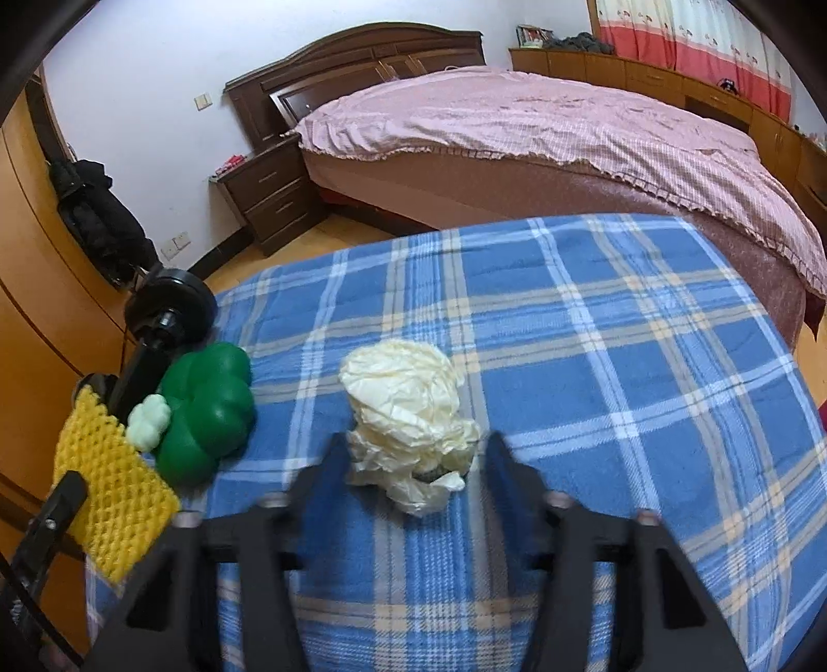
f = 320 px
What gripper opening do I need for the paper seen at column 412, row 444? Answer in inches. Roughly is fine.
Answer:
The paper seen at column 412, row 444: about 2in.
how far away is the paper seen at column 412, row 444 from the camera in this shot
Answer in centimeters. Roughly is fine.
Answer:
About 10cm from the camera.
